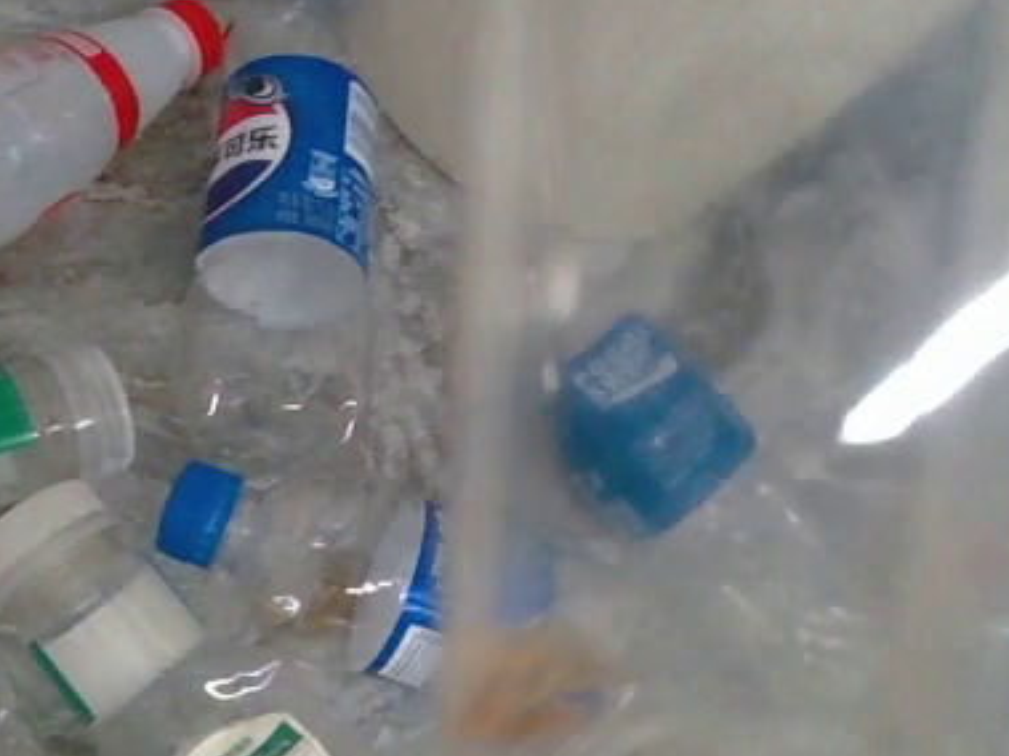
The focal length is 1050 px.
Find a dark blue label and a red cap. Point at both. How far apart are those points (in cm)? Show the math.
Dark blue label: pixel (296, 123), depth ~ 35.2 cm
Red cap: pixel (195, 17), depth ~ 38.7 cm
Offset across the image ~ 6.7 cm
Depth offset = 38.7 - 35.2 = 3.5 cm
Total distance = sqrt(offset across the image**2 + depth offset**2) = sqrt(6.7**2 + 3.5**2) = 7.6 cm
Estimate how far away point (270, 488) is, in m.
0.343
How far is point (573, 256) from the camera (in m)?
0.467
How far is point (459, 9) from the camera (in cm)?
38.5
